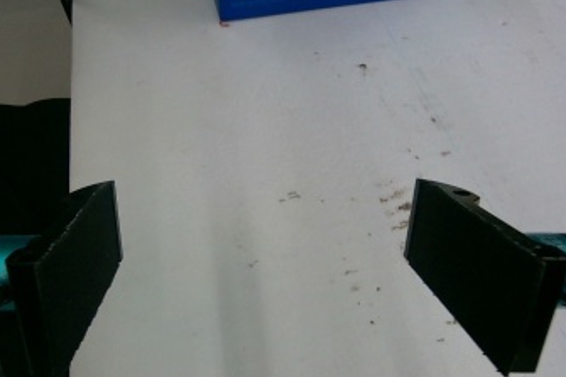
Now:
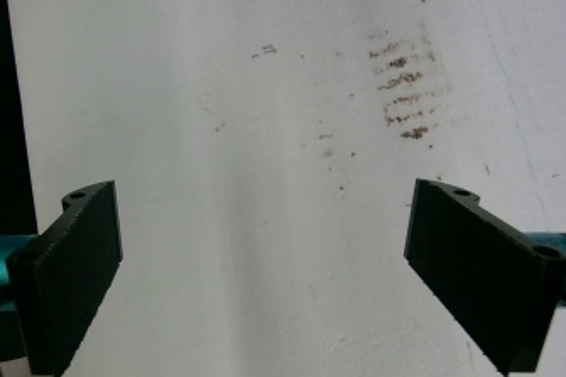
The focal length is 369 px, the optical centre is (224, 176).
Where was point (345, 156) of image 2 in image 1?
[372, 291]
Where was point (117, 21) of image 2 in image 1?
[162, 169]
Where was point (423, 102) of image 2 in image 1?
hidden
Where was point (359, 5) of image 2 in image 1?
[365, 161]
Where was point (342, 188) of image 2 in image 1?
[373, 323]
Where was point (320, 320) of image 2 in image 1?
out of view
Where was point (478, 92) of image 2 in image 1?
hidden
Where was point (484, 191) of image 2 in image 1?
hidden
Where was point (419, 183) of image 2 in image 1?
on the gripper
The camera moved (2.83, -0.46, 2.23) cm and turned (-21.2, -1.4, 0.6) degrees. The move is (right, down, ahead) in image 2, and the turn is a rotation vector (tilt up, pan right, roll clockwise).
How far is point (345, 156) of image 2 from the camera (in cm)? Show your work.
Match in image 1: (372, 291)
Lens distortion: small
Without the rotation = (372, 291) rotated by (21.2, 1.4, -0.6) degrees = (377, 150)
Disparity in x = 377 - 345 = 32 px
Pixels from centre = 377 - 224 = 153 px
Depth = (focal length · move right - pixels from centre · move ahead) / disparity = (369 · 2.83 - 153 · 2.23) / 32 = (1044.27 - 341.19) / 32 = 703.08 / 32 = 22.0 cm
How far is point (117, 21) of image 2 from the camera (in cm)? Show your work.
Match in image 1: (162, 169)
Lens distortion: small
Without the rotation = (162, 169) rotated by (21.2, 1.4, -0.6) degrees = (166, 26)
Disparity in x = 166 - 117 = 49 px
Pixels from centre = 166 - 224 = -58 px
Depth = (focal length · move right - pixels from centre · move ahead) / disparity = (369 · 2.83 - (-58) · 2.23) / 49 = (1044.27 - (-129.34)) / 49 = 1173.61 / 49 = 24.0 cm
